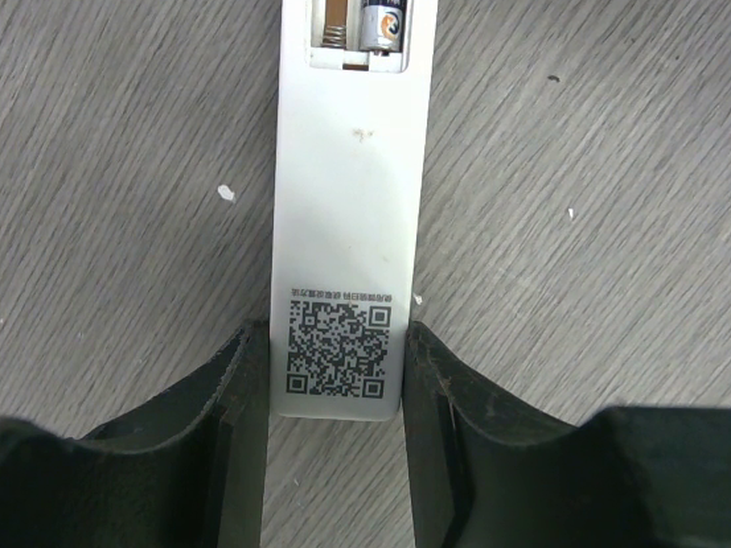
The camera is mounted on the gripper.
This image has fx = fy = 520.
The real-world distance between pixel (217, 206) and pixel (274, 301) is approximately 4 cm.
A straight line from pixel (546, 468) to pixel (419, 254) would be 11 cm long.
Looking at pixel (501, 247) and pixel (274, 301), the camera sits closer to pixel (274, 301).
Pixel (542, 363) lies at roughly 16 cm from the camera.
